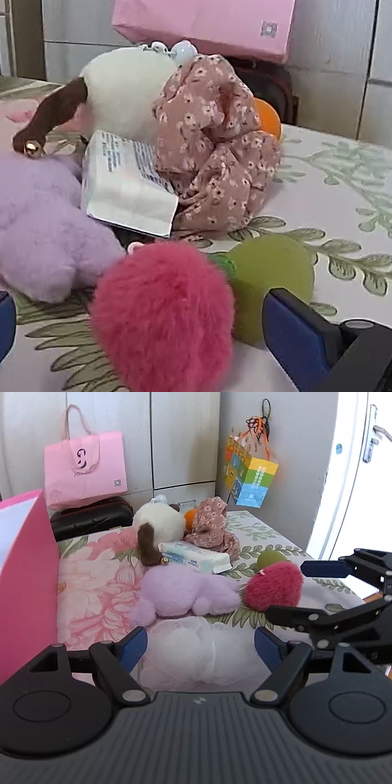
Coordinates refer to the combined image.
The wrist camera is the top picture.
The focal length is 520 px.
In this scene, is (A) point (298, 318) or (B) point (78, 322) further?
(B) point (78, 322)

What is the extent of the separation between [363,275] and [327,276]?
0.019 meters

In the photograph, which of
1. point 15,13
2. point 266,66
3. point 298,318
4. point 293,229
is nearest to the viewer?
point 298,318

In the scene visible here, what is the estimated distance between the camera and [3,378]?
182 millimetres

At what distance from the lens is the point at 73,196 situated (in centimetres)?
24.3

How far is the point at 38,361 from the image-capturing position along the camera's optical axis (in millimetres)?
191

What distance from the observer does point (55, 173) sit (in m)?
0.251

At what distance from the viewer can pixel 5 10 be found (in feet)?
4.004

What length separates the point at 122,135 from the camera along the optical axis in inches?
12.03

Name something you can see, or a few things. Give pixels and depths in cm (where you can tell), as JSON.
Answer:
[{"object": "green ball", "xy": [271, 281]}, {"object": "pink fuzzy plush", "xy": [164, 330], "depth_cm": 15.8}]

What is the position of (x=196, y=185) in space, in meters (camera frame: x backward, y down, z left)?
(-0.251, -0.005, -0.001)

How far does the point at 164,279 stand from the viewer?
161mm

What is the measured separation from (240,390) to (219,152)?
0.115m

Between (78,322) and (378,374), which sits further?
(78,322)

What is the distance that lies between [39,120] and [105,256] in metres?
0.101

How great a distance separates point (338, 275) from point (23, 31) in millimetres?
1246

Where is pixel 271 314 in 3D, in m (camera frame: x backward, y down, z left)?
(-0.130, 0.030, -0.019)

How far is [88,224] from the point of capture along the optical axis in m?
0.224
